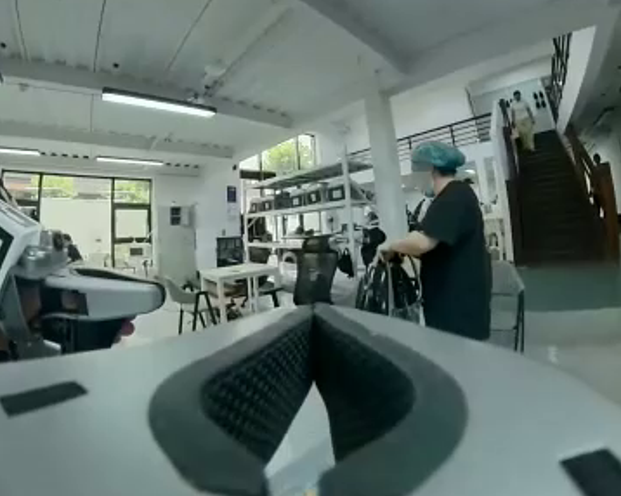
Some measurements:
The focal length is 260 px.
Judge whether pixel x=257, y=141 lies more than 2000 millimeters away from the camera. Yes.
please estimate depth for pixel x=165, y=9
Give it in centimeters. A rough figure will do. Looks like 121 centimeters.
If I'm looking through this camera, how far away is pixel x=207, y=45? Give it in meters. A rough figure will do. Around 1.70 meters.
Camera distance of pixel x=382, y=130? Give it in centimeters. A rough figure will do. Depth: 245 centimeters.
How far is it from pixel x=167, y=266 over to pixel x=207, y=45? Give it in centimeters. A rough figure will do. About 480 centimeters apart.
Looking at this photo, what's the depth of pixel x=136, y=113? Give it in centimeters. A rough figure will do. Pixel x=136, y=113 sits about 273 centimeters away.
